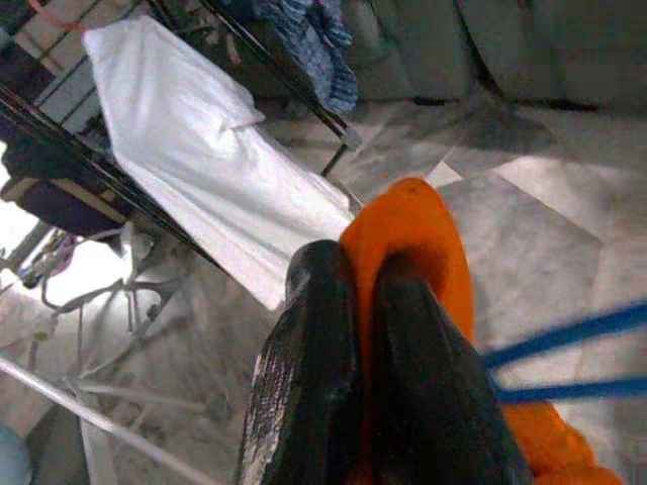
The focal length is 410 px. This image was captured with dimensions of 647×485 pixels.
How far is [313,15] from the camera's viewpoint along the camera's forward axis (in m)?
0.69

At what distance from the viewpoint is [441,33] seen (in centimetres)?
98.7

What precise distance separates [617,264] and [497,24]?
55.2 cm

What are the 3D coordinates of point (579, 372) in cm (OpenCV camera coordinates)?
(43.8, 22.8, 70.2)

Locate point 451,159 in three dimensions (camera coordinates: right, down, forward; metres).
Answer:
(0.335, -0.219, 1.093)

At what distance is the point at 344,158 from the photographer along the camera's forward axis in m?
1.33

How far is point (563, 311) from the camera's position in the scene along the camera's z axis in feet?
2.52

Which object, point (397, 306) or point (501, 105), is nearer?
point (397, 306)

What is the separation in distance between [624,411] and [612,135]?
594mm

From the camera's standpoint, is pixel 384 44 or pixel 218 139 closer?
pixel 218 139

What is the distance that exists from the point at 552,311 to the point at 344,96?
56.8 centimetres

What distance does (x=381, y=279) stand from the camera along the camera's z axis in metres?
0.08

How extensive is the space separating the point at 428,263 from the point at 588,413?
75.2 cm

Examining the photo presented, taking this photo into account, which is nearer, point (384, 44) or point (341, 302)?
point (341, 302)

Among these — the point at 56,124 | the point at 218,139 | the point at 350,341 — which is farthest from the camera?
the point at 56,124

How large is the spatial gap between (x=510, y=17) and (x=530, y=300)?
58.3 centimetres

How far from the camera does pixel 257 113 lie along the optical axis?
851 mm

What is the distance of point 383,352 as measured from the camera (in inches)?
2.61

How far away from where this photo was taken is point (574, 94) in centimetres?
91.6

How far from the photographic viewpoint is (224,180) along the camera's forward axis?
0.69 meters

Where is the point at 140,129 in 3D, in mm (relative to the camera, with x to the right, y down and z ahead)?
(-259, -154, 567)

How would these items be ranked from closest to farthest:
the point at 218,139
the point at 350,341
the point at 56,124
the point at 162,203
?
1. the point at 350,341
2. the point at 162,203
3. the point at 218,139
4. the point at 56,124

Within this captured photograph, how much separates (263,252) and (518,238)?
1.833ft
